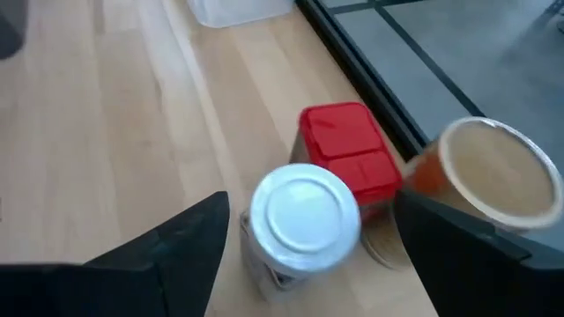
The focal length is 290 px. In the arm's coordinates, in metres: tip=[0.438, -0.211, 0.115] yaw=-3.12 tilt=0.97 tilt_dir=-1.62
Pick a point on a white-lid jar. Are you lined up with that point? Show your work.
White-lid jar: pixel (304, 216)
Where the gripper would land if lowered vertically: (308, 211)
Gap right in the image ≈ -0.002 m
Gap up in the image ≈ -0.002 m
Image right, in the arm's axes = (cos(yaw), sin(yaw)) = (cos(-3.12), sin(-3.12)) = (-1.000, -0.022)
Image up, in the arm's axes = (-sin(yaw), cos(yaw)) = (0.022, -1.000)
Move = gap right × image right + gap up × image up = -0.002 × (-1.000, -0.022) + (-0.002) × (0.022, -1.000) = (0.002, 0.002) m
Target = tip + move = (0.438, -0.211) + (0.002, 0.002) = (0.440, -0.209) m
Distance to move = √(0.002² + 0.002²) = 0.003 m
Lined up (within 0.02 m)? 0.003 < 0.02, so yes
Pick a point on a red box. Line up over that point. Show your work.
Red box: pixel (348, 163)
Where the gripper would land if lowered vertically: (308, 211)
Gap right in the image ≈ 0.028 m
Gap up in the image ≈ 0.040 m
Image right, in the arm's axes = (cos(yaw), sin(yaw)) = (cos(-3.12), sin(-3.12)) = (-1.000, -0.022)
Image up, in the arm's axes = (-sin(yaw), cos(yaw)) = (0.022, -1.000)
Move = gap right × image right + gap up × image up = 0.028 × (-1.000, -0.022) + 0.040 × (0.022, -1.000) = (-0.027, -0.041) m
Target = tip + move = (0.438, -0.211) + (-0.027, -0.041) = (0.411, -0.252) m
Distance to move = √((-0.027)² + (-0.041)²) = 0.049 m
Lined up already (within 0.02 m)? 0.049 ≥ 0.02, so no
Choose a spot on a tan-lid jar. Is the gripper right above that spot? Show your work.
Tan-lid jar: pixel (493, 167)
Where the gripper would land if lowered vertically: (308, 211)
Gap right in the image ≈ 0.090 m
Gap up in the image ≈ 0.026 m
Image right, in the arm's axes = (cos(yaw), sin(yaw)) = (cos(-3.12), sin(-3.12)) = (-1.000, -0.022)
Image up, in the arm's axes = (-sin(yaw), cos(yaw)) = (0.022, -1.000)
Move = gap right × image right + gap up × image up = 0.090 × (-1.000, -0.022) + 0.026 × (0.022, -1.000) = (-0.089, -0.028) m
Target = tip + move = (0.438, -0.211) + (-0.089, -0.028) = (0.349, -0.239) m
Distance to move = √((-0.089)² + (-0.028)²) = 0.093 m
Lined up (within 0.02 m)? 0.093 ≥ 0.02, so no
